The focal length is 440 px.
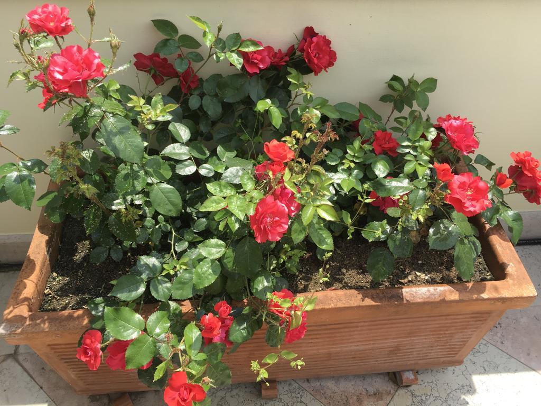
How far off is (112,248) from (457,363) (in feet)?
3.87

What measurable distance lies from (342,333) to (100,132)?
0.84 metres

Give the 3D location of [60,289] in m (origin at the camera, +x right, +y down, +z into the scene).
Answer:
(-0.59, 0.25, 1.25)

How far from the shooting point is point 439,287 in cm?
122

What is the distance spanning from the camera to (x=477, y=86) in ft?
4.62

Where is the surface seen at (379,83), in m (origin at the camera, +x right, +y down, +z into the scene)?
(0.34, -0.37, 1.39)

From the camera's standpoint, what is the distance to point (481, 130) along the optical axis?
1.53 meters

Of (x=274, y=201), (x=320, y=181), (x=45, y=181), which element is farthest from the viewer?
(x=45, y=181)

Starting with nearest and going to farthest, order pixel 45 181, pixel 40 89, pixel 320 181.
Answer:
pixel 320 181
pixel 40 89
pixel 45 181

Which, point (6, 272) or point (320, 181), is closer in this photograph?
point (320, 181)

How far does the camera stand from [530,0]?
121 cm

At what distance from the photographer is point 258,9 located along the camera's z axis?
3.90 feet

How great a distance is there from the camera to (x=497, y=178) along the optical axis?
1219 mm

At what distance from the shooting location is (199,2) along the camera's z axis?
116 centimetres

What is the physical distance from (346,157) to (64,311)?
869 mm

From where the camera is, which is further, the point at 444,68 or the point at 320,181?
the point at 444,68

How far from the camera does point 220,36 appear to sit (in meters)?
1.24

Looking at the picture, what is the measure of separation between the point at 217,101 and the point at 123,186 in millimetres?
376

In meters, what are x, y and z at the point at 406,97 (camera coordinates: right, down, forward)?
(0.41, -0.32, 1.34)

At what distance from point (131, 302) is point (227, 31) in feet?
2.55

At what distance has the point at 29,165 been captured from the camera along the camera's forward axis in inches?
41.2

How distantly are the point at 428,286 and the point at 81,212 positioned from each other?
1.01 m

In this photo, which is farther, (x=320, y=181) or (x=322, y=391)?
(x=322, y=391)
